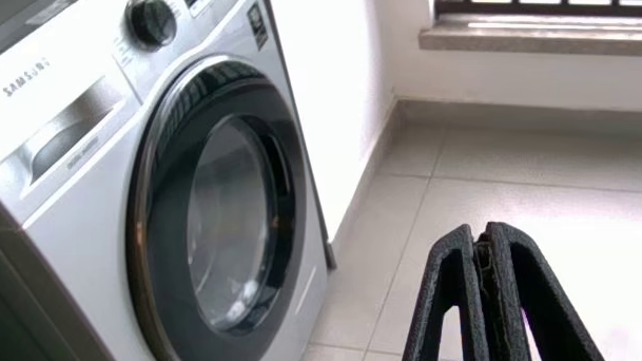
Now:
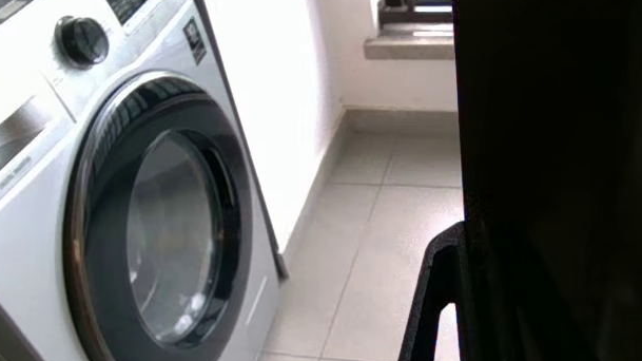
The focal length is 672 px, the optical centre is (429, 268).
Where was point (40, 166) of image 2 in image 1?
[106, 147]
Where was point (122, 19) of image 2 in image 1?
[189, 1]
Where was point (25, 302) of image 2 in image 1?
[88, 284]
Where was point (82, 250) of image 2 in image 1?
[144, 233]
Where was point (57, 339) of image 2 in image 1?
[117, 322]
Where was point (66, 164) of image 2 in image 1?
[132, 146]
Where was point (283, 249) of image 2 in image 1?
[332, 239]
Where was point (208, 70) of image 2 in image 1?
[269, 55]
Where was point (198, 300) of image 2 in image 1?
[251, 287]
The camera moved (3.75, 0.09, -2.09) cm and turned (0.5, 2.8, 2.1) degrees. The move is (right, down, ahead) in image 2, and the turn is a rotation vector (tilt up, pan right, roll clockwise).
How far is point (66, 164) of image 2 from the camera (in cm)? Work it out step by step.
Same point in image 1: (132, 146)
Lens distortion: small
Without the rotation = (132, 146) rotated by (-0.5, -2.8, -2.1) degrees = (88, 161)
Shift in x = 88 − 66 = 22 px
Pixels from centre = 88 − 429 = -341 px
Depth = (focal length × move right − pixels from centre × move ahead) / shift = (672 × 3.75 − (-341) × (-2.09)) / 22 = (2520 − 712.69) / 22 = 1807.31 / 22 = 82.2 cm
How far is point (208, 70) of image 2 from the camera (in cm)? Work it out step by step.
Same point in image 1: (269, 55)
Lens distortion: small
Without the rotation = (269, 55) rotated by (-0.5, -2.8, -2.1) degrees = (227, 65)
Shift in x = 227 − 208 = 19 px
Pixels from centre = 227 − 429 = -202 px
Depth = (focal length × move right − pixels from centre × move ahead) / shift = (672 × 3.75 − (-202) × (-2.09)) / 19 = (2520 − 422.18) / 19 = 2097.82 / 19 = 110.4 cm
